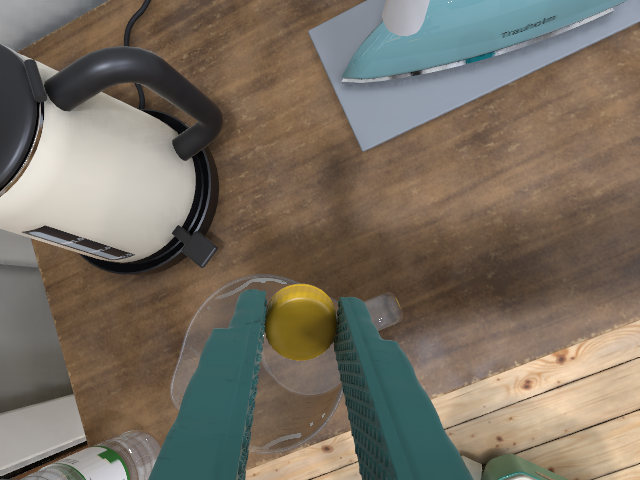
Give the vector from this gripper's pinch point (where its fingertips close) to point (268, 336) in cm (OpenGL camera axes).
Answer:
(-1.3, -0.5, 1.1)

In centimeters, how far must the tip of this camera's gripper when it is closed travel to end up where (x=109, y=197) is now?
24.0

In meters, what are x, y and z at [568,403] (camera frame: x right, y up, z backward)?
(0.643, -0.423, -1.206)

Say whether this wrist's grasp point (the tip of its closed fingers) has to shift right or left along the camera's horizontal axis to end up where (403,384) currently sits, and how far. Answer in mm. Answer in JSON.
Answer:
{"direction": "right", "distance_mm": 32}

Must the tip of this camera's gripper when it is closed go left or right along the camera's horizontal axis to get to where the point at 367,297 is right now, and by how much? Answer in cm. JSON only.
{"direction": "right", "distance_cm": 5.5}

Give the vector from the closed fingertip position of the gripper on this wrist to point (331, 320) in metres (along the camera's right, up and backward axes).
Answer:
(0.013, 0.001, 0.011)

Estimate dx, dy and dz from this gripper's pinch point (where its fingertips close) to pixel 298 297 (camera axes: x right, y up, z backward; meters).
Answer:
(0.000, 0.011, 0.013)

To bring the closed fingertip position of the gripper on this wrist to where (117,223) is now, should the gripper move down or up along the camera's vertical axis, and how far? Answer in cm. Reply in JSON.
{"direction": "up", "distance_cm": 4.9}

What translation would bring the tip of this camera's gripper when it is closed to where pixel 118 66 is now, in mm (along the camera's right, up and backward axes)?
(-125, 150, -103)

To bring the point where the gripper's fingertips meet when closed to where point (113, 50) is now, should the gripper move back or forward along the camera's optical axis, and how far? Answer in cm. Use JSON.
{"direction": "forward", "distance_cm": 10.3}

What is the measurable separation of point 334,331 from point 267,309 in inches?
1.20

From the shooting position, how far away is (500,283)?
43.0 cm

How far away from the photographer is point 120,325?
505 millimetres

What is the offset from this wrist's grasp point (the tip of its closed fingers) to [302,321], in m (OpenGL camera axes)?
(0.001, 0.001, 0.011)

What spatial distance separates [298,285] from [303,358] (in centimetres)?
3.1

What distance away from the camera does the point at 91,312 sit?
514 millimetres

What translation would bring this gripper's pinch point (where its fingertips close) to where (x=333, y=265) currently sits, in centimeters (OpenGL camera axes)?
(2.2, 0.9, -26.0)

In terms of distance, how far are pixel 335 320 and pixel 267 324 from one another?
0.093 feet

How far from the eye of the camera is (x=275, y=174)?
490 mm

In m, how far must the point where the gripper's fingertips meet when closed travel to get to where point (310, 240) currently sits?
0.270
